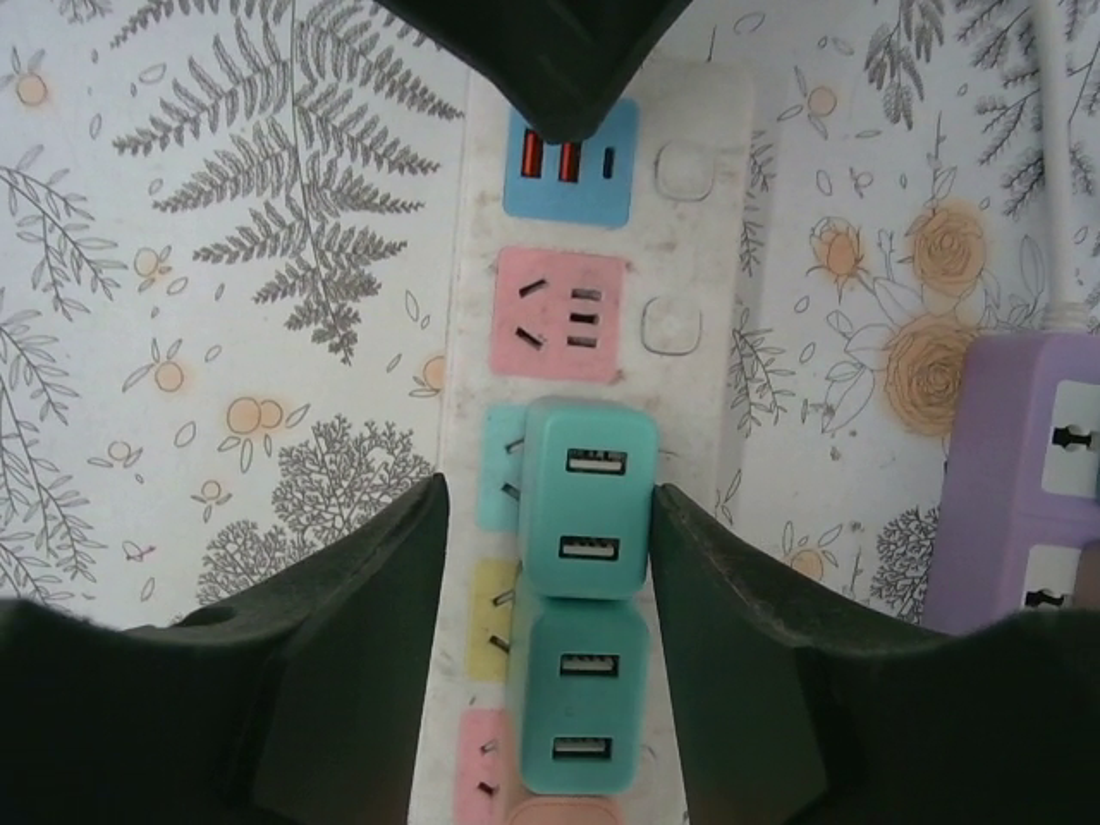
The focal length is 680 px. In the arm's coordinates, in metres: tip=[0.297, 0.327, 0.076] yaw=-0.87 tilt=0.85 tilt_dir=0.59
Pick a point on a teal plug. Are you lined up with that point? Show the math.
Teal plug: at (590, 451)
Spot straight below the gripper: (545, 496)
Error right in the picture ≈ 0.008 m
Error up in the picture ≈ 0.011 m
Picture right, in the arm's axes = (cos(yaw), sin(yaw)) = (cos(-0.87), sin(-0.87)) = (0.645, -0.764)
Picture up, in the arm's axes = (-sin(yaw), cos(yaw)) = (0.764, 0.645)
Move = error right · picture right + error up · picture up = 0.008 · (0.645, -0.764) + 0.011 · (0.764, 0.645) = (0.014, 0.001) m
New position = tip + move = (0.297, 0.327) + (0.014, 0.001) = (0.311, 0.328) m
Distance to move = √(0.014² + 0.001²) = 0.014 m
Lined up (within 0.02 m)? 0.014 < 0.02, so yes
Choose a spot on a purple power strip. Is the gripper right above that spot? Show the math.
Purple power strip: at (999, 511)
Spot straight below the gripper: (545, 496)
Error right in the picture ≈ 0.144 m
Error up in the picture ≈ -0.011 m
Picture right, in the arm's axes = (cos(yaw), sin(yaw)) = (cos(-0.87), sin(-0.87)) = (0.645, -0.764)
Picture up, in the arm's axes = (-sin(yaw), cos(yaw)) = (0.764, 0.645)
Move = error right · picture right + error up · picture up = 0.144 · (0.645, -0.764) + (-0.011) · (0.764, 0.645) = (0.084, -0.117) m
New position = tip + move = (0.297, 0.327) + (0.084, -0.117) = (0.381, 0.210) m
Distance to move = √(0.084² + (-0.117)²) = 0.144 m
Lined up (within 0.02 m)? 0.144 ≥ 0.02, so no
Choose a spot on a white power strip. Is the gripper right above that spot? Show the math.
White power strip: at (678, 239)
Spot straight below the gripper: (545, 496)
Error right in the picture ≈ 0.040 m
Error up in the picture ≈ 0.064 m
Picture right, in the arm's axes = (cos(yaw), sin(yaw)) = (cos(-0.87), sin(-0.87)) = (0.645, -0.764)
Picture up, in the arm's axes = (-sin(yaw), cos(yaw)) = (0.764, 0.645)
Move = error right · picture right + error up · picture up = 0.040 · (0.645, -0.764) + 0.064 · (0.764, 0.645) = (0.075, 0.011) m
New position = tip + move = (0.297, 0.327) + (0.075, 0.011) = (0.372, 0.338) m
Distance to move = √(0.075² + 0.011²) = 0.076 m
Lined up (within 0.02 m)? 0.076 ≥ 0.02, so no
